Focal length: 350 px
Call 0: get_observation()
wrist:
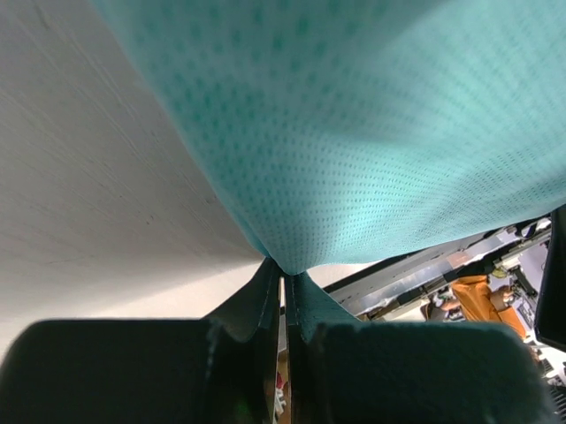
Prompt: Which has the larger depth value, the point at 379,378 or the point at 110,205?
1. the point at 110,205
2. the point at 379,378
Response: 1

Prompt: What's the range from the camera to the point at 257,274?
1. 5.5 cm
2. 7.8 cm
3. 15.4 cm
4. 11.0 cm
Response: 4

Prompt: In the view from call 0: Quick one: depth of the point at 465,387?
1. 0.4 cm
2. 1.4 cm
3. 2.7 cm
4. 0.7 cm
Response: 3

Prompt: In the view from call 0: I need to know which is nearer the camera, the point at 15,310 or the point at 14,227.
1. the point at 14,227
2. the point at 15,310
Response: 1

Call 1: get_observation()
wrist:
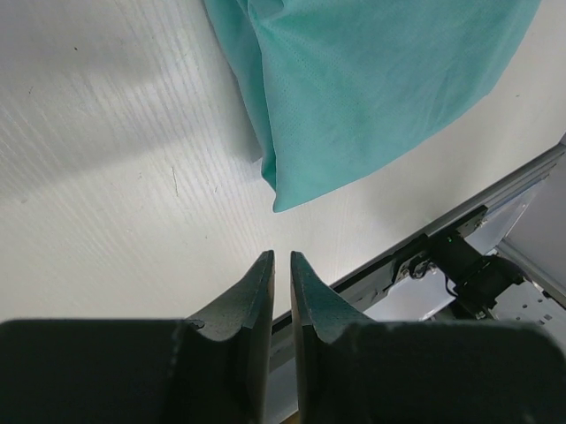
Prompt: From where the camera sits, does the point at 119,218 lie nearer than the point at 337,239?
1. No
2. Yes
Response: 2

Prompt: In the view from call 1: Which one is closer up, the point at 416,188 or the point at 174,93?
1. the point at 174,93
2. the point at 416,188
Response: 1

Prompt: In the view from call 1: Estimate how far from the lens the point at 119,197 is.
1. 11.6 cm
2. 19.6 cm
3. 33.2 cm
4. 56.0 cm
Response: 2

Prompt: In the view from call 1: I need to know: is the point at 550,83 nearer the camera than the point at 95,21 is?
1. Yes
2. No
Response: 2

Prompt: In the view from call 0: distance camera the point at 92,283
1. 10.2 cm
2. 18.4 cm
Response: 1

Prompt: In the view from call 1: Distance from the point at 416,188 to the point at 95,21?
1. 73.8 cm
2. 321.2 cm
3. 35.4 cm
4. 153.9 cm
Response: 3

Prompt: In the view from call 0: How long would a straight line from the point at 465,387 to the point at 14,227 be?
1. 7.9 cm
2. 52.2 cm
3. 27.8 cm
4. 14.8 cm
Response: 1

